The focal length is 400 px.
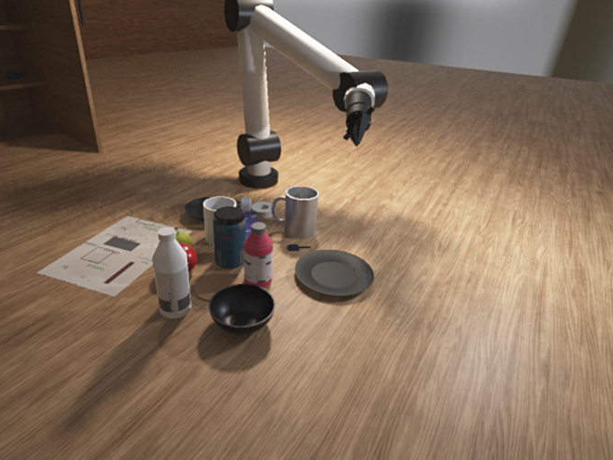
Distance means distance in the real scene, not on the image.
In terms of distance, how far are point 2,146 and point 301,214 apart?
1319 mm

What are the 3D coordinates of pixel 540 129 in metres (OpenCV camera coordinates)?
(1.283, -0.554, 2.269)

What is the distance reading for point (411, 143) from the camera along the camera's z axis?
1.884 meters

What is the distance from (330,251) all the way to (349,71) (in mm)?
496

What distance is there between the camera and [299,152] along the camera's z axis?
167.4cm

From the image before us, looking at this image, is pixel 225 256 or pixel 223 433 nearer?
pixel 223 433

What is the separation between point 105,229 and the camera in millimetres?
1034

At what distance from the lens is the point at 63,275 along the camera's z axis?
85.5cm

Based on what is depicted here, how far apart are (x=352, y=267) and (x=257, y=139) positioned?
0.564m

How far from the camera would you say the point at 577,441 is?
23.95 inches

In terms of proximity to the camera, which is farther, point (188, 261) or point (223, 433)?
point (188, 261)

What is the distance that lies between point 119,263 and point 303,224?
1.490 feet

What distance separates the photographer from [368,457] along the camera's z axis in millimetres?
558

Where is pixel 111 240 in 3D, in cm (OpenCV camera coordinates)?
(-49.2, 2.6, 99.0)

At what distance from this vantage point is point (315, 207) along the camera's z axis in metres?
1.036

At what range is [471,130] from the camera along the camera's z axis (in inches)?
85.30

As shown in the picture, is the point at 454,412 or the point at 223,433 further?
the point at 454,412

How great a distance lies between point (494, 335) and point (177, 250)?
62.4 cm

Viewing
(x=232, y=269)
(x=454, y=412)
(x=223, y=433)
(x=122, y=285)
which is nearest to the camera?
(x=223, y=433)

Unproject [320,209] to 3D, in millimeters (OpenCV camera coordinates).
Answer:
(42, -63, 1222)

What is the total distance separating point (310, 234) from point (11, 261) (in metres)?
0.710

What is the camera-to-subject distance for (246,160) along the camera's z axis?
50.98 inches

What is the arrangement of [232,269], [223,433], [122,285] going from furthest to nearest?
[232,269] > [122,285] > [223,433]
